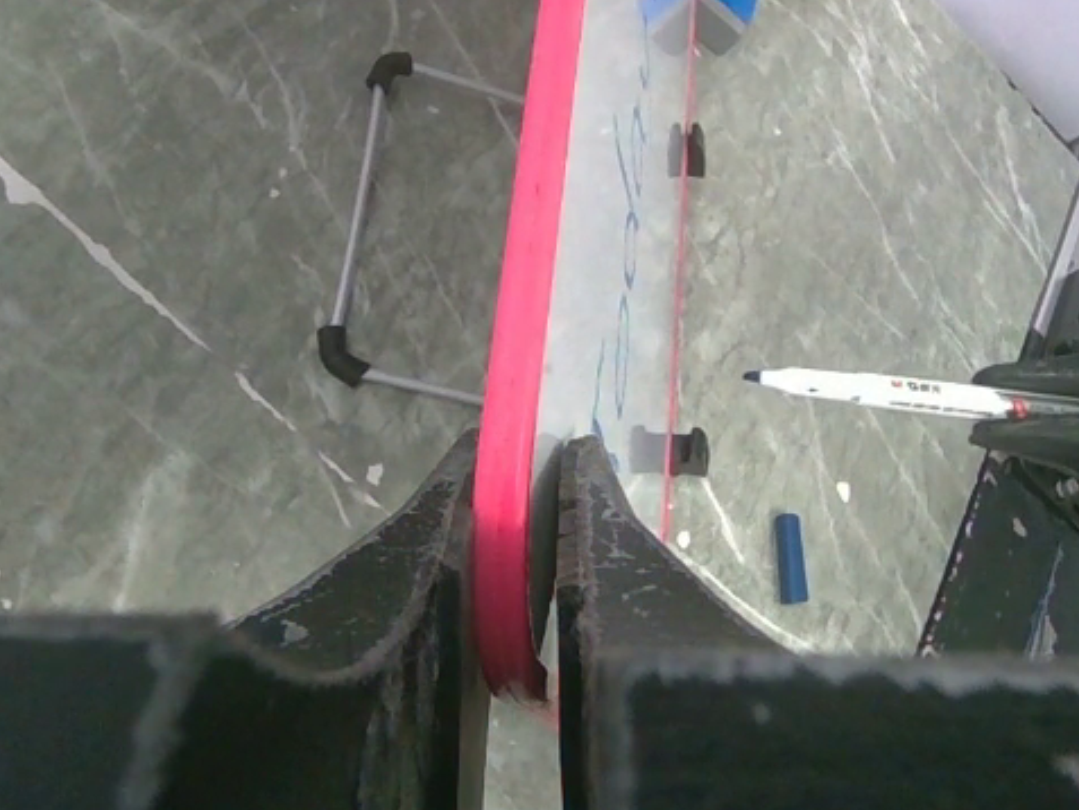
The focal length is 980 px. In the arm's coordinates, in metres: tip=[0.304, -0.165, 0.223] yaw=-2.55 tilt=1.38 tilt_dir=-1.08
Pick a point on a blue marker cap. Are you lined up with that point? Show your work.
Blue marker cap: pixel (790, 564)
Spot straight below the gripper: (531, 453)
Gap right in the image ≈ 0.238 m
Gap up in the image ≈ 0.059 m, ignoring height (the point only appears below the landing spot because of the viewpoint)
Image right, in the arm's axes = (cos(yaw), sin(yaw)) = (cos(-2.55), sin(-2.55)) = (-0.830, -0.558)
Image up, in the arm's axes = (-sin(yaw), cos(yaw)) = (0.558, -0.830)
Move = gap right × image right + gap up × image up = 0.238 × (-0.830, -0.558) + 0.059 × (0.558, -0.830) = (-0.165, -0.182) m
Goal = tip + move = (0.304, -0.165) + (-0.165, -0.182) = (0.139, -0.347) m
Distance to move = √((-0.165)² + (-0.182)²) = 0.246 m
Lined up (within 0.02 m)? 0.246 ≥ 0.02, so no
